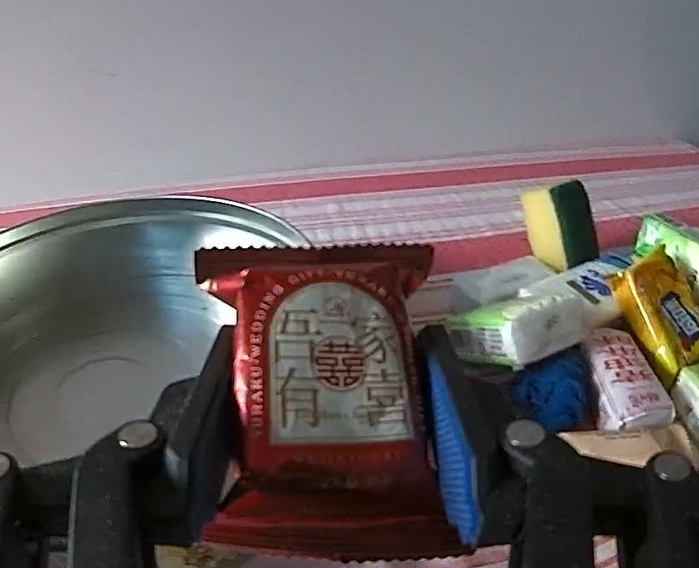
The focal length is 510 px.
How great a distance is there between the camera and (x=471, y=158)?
570 millimetres

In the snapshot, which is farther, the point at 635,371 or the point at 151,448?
the point at 635,371

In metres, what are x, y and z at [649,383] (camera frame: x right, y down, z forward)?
(0.143, 0.053, 0.210)

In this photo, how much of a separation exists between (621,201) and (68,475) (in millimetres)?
506

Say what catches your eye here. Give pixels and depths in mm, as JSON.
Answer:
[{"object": "red snack packet", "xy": [334, 381], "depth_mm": 97}, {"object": "round tin", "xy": [49, 348], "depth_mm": 277}]

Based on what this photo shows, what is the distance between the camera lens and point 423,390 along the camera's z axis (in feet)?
0.338

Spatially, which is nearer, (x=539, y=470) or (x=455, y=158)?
(x=539, y=470)

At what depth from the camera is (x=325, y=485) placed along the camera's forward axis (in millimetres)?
87

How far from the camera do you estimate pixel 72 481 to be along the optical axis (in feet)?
0.234

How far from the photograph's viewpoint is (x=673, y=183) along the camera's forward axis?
48.9cm

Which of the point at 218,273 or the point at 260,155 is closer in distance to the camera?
the point at 218,273

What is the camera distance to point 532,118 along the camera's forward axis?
58.3cm

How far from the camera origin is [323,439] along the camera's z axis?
0.090 metres

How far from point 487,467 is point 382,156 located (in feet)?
1.717

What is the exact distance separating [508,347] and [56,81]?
504 millimetres

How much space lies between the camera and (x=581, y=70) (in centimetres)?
56.4

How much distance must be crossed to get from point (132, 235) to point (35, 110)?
28.6 centimetres

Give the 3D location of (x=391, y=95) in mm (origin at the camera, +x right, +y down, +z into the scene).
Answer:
(49, -209, 534)
